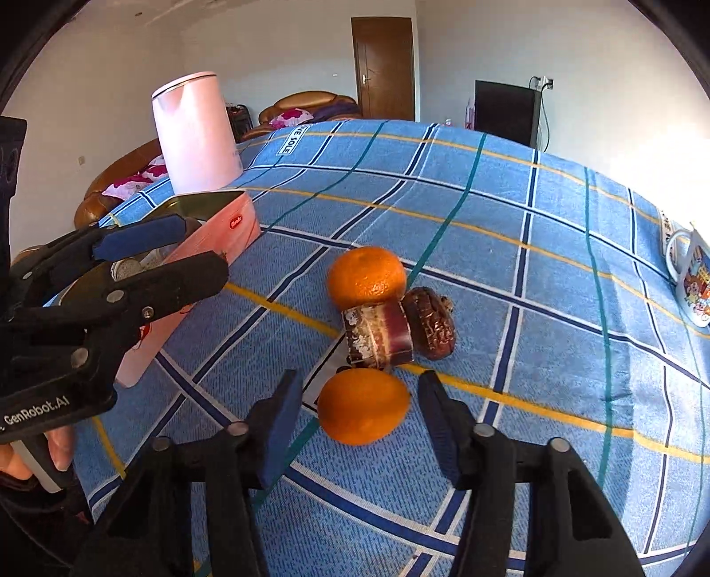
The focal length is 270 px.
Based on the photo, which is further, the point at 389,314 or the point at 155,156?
the point at 155,156

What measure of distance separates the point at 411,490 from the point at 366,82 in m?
4.53

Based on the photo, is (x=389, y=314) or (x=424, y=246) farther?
(x=424, y=246)

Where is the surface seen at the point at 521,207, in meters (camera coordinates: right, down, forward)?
(0.184, -0.111, 0.254)

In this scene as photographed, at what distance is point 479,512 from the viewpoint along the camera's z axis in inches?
1.69

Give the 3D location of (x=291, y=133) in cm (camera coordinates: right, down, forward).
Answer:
(-12.1, -31.3, 41.3)

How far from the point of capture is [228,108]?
2.77 meters

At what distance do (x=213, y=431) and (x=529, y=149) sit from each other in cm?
44.0

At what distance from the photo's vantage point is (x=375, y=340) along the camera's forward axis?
0.12 m

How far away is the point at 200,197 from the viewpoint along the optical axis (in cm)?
25.5

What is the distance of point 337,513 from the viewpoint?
3.67 inches

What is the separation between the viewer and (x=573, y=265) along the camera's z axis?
189 mm

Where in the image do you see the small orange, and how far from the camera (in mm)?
(362, 412), 102 mm

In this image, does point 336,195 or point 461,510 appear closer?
point 461,510

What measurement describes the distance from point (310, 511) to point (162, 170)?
2902mm

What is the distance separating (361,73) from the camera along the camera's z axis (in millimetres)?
2953

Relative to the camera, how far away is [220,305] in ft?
0.61

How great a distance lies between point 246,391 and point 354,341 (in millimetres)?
70
